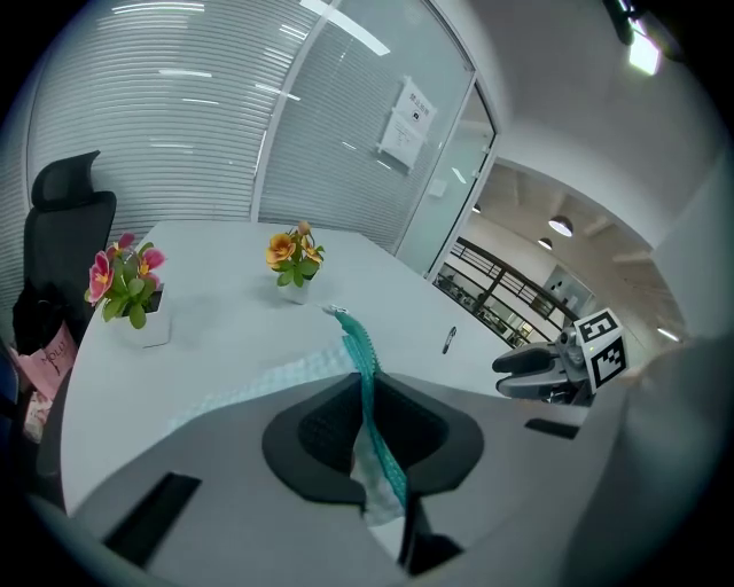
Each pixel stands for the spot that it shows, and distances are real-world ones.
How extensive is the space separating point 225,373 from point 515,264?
5.391 meters

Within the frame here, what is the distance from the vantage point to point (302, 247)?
27.6 cm

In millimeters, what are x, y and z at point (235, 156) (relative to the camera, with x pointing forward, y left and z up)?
(455, 481, 498)

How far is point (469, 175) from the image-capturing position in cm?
158.6

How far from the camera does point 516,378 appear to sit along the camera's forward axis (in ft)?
0.578

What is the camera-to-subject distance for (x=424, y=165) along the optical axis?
104.8cm

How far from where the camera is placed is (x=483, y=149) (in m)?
1.426

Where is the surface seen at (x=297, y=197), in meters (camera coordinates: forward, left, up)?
(0.720, 0.314, 0.431)

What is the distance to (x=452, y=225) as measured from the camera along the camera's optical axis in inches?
75.53

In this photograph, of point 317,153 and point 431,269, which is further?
point 431,269

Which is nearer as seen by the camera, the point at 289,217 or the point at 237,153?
the point at 237,153

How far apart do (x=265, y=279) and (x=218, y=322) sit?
0.526ft

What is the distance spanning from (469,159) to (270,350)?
2.316 meters

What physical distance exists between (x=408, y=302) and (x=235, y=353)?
0.449 meters

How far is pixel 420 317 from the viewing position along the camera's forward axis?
0.469m

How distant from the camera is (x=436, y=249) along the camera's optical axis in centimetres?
205.7
